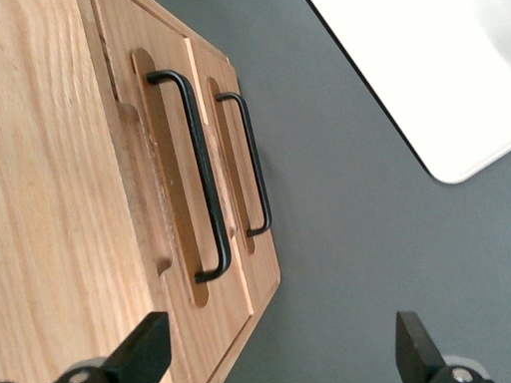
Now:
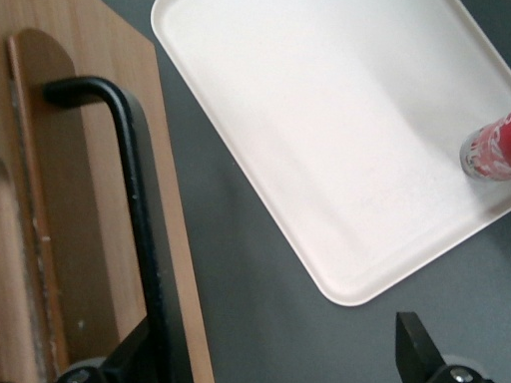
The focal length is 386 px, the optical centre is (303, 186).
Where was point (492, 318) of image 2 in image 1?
out of view
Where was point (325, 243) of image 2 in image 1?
[433, 140]
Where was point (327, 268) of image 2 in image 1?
[434, 158]
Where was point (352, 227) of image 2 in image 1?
[453, 127]
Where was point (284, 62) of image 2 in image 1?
[401, 4]
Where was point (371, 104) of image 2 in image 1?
[468, 34]
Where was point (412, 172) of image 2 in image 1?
[498, 84]
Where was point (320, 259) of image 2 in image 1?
[429, 152]
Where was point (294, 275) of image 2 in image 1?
[409, 164]
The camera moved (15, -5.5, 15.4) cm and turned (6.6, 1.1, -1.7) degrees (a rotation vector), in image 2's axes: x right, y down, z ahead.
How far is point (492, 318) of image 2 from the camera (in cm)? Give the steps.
Match in image 1: out of view, so can't triangulate
Depth by eye ~ 37.6 cm
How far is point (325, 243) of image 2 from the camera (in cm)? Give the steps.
Match in image 1: (433, 140)
Lens distortion: small
Corrected for the turn = (433, 140) rotated by (-6.6, -1.1, 1.7) degrees = (425, 189)
Parallax in x = 425 - 325 = 100 px
Pixels from centre = 425 - 303 = 122 px
Depth = (focal length * move right - pixels from centre * move ahead) / parallax = (386 * 15 - 122 * 15.4) / 100 = (5790 - 1878.8) / 100 = 3911.2 / 100 = 39.1 cm
